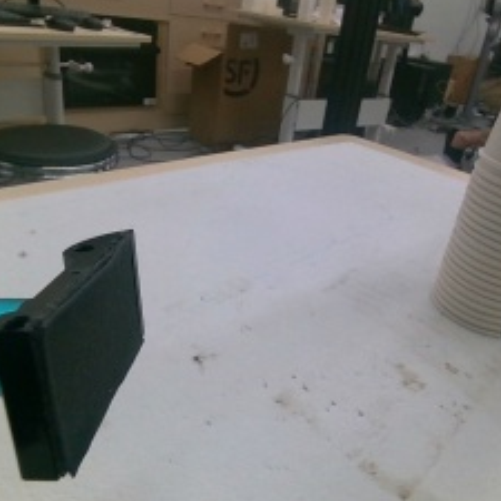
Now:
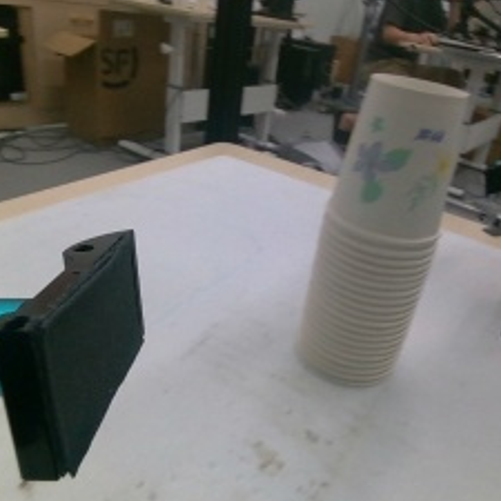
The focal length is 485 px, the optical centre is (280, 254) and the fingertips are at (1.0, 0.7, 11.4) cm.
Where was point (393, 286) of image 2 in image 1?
out of view
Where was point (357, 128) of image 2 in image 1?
out of view
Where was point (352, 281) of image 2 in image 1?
out of view
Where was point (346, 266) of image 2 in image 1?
[497, 208]
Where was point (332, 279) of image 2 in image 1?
[481, 222]
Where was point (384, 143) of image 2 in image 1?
out of view
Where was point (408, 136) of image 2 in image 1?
out of view
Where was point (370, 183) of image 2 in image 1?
out of view
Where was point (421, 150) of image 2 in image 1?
out of view
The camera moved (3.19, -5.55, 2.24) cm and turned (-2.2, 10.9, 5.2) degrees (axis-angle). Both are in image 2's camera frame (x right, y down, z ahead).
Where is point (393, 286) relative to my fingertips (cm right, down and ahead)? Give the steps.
Match in image 1: out of view, so can't triangulate
Estimated depth ≈ 28.4 cm
Right of the camera = (x - centre x) * depth / focal length = (393 - 280) * 28.4 / 485 = 6.6 cm
Down from the camera = (y - centre y) * depth / focal length = (286 - 254) * 28.4 / 485 = 1.9 cm
From the fingertips = (right, down, depth) - fingertips = (6.6, 1.9, 28.4) - (1.0, 0.7, 11.4) = (5.6, 1.2, 17.0) cm
Would the fingertips close on that exact spot? no
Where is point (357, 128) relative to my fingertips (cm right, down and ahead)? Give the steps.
Match in image 1: out of view, so can't triangulate
Estimated depth ≈ 27.2 cm
Right of the camera = (x - centre x) * depth / focal length = (357 - 280) * 27.2 / 485 = 4.3 cm
Down from the camera = (y - centre y) * depth / focal length = (128 - 254) * 27.2 / 485 = -7.1 cm
From the fingertips = (right, down, depth) - fingertips = (4.3, -7.1, 27.2) - (1.0, 0.7, 11.4) = (3.3, -7.8, 15.8) cm
Would the fingertips close on that exact spot? no
